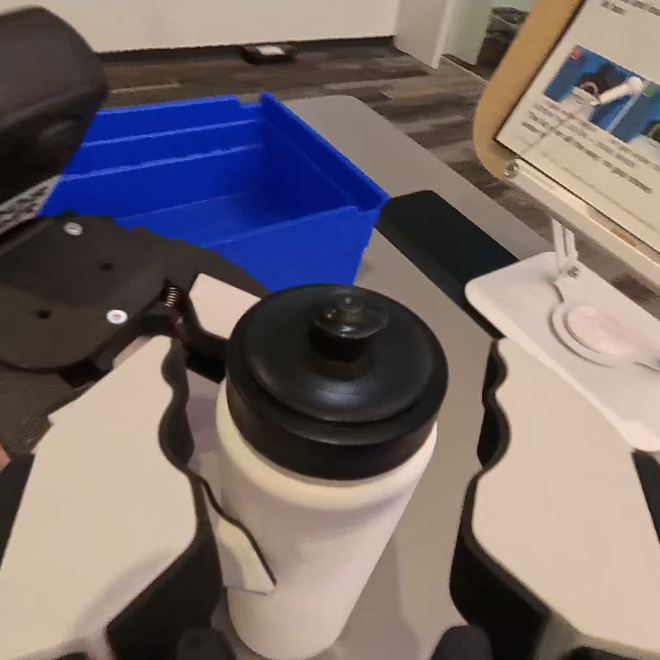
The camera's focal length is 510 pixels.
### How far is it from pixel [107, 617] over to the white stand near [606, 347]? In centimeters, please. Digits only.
49.0

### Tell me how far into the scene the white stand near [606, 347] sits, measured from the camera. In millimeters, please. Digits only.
460

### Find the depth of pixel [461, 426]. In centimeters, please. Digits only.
38.9

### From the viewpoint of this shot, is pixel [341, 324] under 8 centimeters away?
no

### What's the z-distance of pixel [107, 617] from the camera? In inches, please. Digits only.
2.4

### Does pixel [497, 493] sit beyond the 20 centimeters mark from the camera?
no

